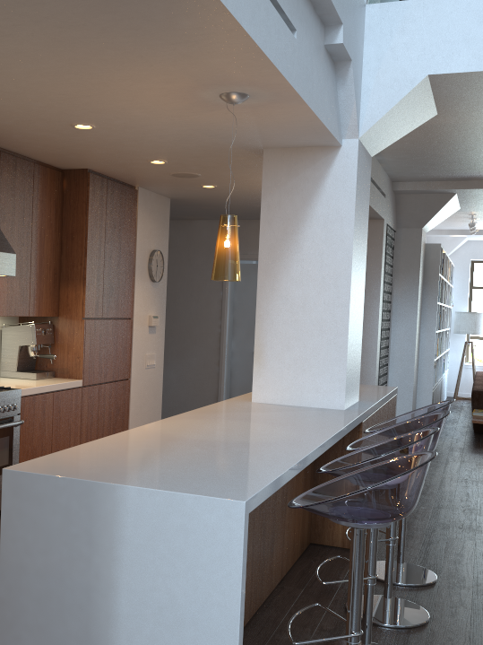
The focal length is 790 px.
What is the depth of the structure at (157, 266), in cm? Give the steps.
Edges: (156, 249), (156, 282)
True span ≈ 30.8 cm
Apparent span = 282 − 249 = 33 px
Distance from the camera = focal length × true span / apparent span = 790 × 30.8 / 33 = 737.3 cm
